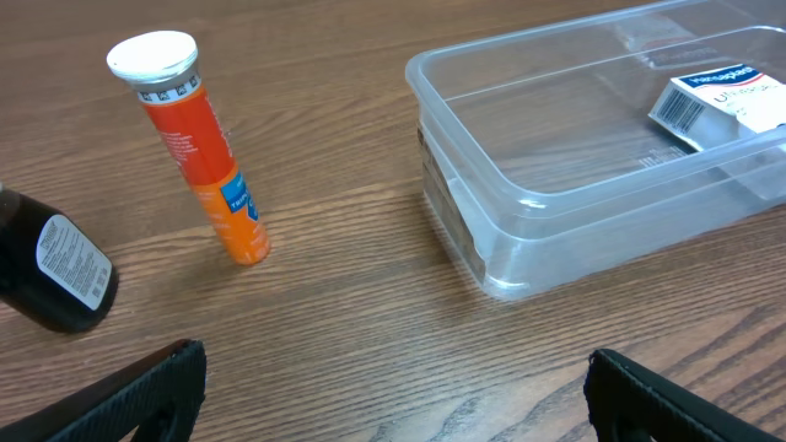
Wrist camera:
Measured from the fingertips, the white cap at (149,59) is 6.0 inches away.
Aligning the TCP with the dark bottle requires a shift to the left.
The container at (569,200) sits 4.5 inches from the gripper's fingertips.
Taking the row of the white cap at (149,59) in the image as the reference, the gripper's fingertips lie below it.
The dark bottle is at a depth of 8.0 inches.
